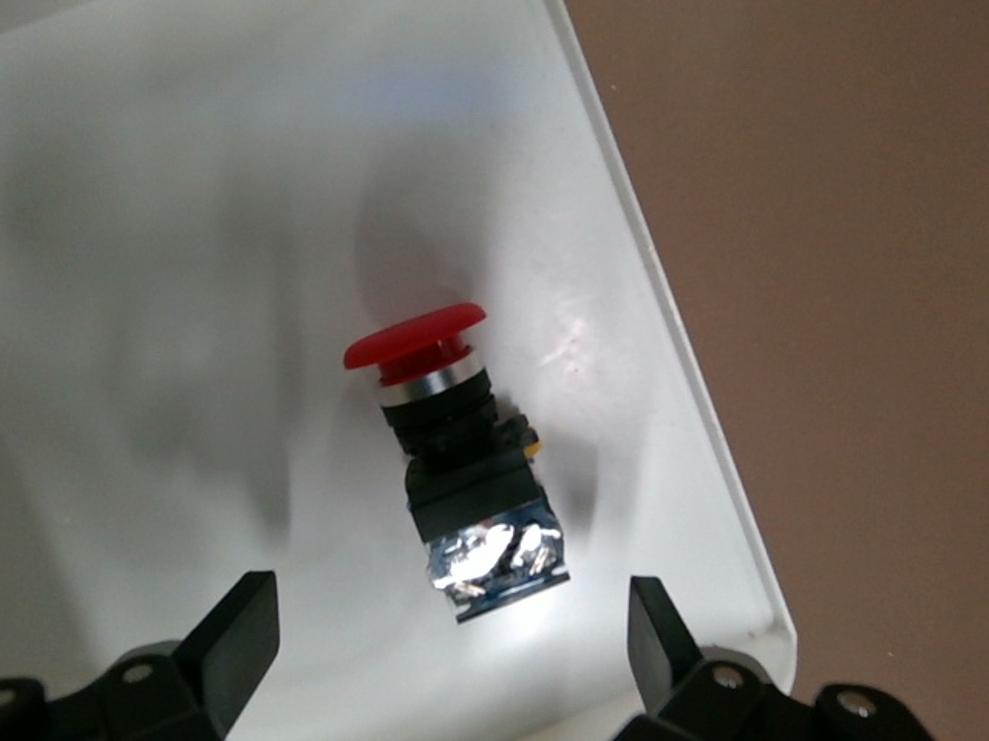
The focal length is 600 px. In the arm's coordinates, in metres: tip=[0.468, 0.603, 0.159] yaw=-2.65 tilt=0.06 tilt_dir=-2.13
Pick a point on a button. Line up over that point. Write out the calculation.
Button: at (458, 463)
Going straight down, the gripper lands at: (459, 590)
Error right in the image ≈ 0.000 m
Error up in the image ≈ 0.036 m
Image right, in the arm's axes = (cos(yaw), sin(yaw)) = (cos(-2.65), sin(-2.65)) = (-0.882, -0.472)
Image up, in the arm's axes = (-sin(yaw), cos(yaw)) = (0.472, -0.882)
Move = error right · image right + error up · image up = 0.000 · (-0.882, -0.472) + 0.036 · (0.472, -0.882) = (0.017, -0.032) m
New position = tip + move = (0.468, 0.603) + (0.017, -0.032) = (0.485, 0.571) m
Distance to move = √(0.017² + (-0.032)²) = 0.036 m
Already lined up (within 0.02 m)? 0.036 ≥ 0.02, so no
